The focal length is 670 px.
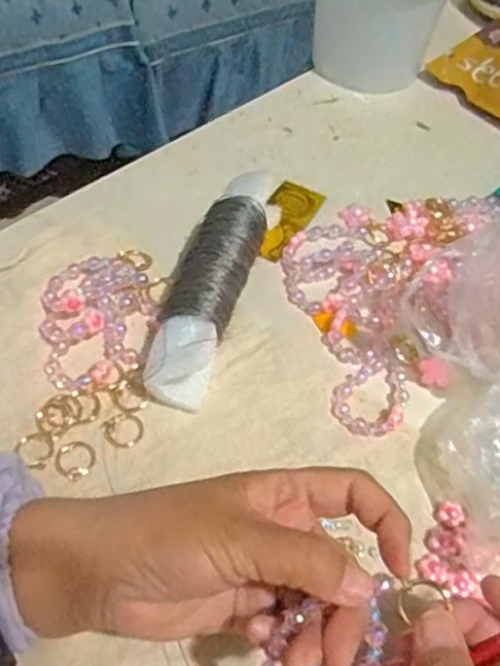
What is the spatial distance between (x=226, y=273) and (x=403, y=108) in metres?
0.288

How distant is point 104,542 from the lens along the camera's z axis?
27.0 cm

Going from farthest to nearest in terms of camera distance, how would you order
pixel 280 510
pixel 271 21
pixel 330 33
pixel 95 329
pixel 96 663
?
pixel 271 21
pixel 330 33
pixel 95 329
pixel 96 663
pixel 280 510

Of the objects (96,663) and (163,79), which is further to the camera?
(163,79)

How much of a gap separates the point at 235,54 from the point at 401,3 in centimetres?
62.4

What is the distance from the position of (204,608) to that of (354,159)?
40.2 cm

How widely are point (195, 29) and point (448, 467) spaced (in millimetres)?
874

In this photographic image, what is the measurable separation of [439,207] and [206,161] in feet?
0.623

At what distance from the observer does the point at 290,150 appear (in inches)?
22.39

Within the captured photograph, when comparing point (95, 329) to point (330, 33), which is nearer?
point (95, 329)

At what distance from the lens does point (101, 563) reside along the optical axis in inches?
10.62

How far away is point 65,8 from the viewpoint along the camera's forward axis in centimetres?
93.3

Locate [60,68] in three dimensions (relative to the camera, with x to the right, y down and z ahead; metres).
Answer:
(-0.273, -0.380, 0.971)

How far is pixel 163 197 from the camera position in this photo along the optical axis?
1.679 ft

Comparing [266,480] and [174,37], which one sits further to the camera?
[174,37]

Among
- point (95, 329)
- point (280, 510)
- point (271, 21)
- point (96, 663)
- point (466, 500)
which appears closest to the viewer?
point (280, 510)

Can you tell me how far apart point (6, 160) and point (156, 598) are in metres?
0.918

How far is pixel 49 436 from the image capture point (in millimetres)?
396

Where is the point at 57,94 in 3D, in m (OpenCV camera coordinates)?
(-0.286, -0.354, 0.999)

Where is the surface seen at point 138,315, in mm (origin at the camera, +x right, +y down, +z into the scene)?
(-75, -12, 449)

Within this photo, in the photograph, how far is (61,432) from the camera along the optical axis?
398 millimetres

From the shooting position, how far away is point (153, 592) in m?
0.268

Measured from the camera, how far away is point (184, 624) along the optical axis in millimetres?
290
